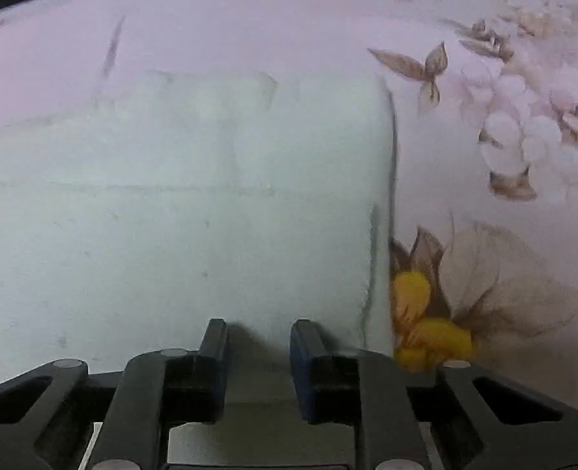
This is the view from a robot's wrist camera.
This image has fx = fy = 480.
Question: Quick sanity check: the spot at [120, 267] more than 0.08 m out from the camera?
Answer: yes

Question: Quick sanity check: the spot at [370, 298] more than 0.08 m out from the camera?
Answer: yes

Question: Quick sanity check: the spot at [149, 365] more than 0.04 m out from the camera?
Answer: yes

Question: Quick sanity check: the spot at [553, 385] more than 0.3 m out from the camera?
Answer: no

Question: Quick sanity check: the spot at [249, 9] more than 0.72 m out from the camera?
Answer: no

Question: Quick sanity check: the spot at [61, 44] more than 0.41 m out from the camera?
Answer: no

